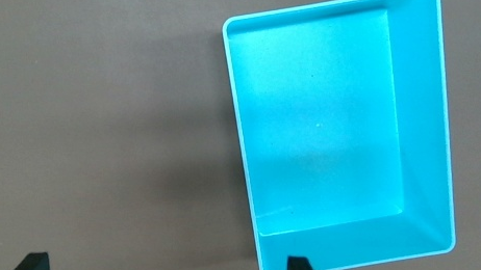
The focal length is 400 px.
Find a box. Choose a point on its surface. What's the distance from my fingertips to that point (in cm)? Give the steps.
Where the fingertips would meet: at (171, 266), depth ≈ 16.4 cm
Box: at (322, 119), depth ≈ 55.9 cm
Forward = object depth - fingertip depth = 55.9 - 16.4 = 39.5 cm
Right of the fingertips ≈ 18.3 cm
Down from the fingertips ≈ -6.0 cm
Straight-line distance = √(forward² + right² + down²) = √(39.5² + 18.3² + (-6.0)²) = 43.9 cm
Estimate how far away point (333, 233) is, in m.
0.56
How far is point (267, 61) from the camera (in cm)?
54.5
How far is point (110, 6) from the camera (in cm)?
53.2
